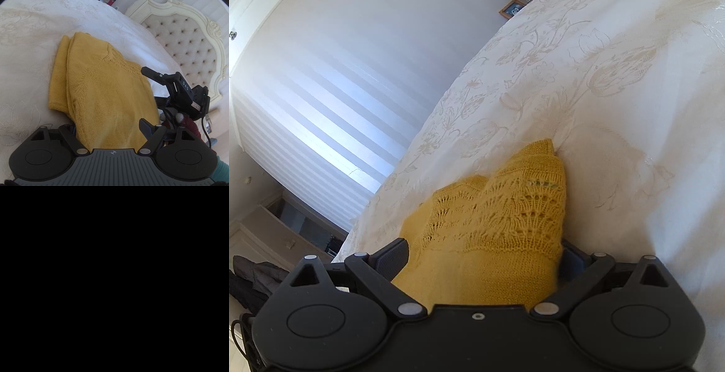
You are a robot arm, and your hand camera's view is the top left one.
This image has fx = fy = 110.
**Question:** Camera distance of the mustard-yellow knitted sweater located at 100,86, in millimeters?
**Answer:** That's 149 mm.

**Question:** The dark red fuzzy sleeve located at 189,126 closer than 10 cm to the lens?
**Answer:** No

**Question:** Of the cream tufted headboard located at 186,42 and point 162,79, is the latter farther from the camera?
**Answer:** No

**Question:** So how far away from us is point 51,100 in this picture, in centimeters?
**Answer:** Roughly 10.4 cm from the viewpoint.

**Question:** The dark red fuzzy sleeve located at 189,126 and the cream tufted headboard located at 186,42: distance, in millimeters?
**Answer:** It comes to 1289 mm.

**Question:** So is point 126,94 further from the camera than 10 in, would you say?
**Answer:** No

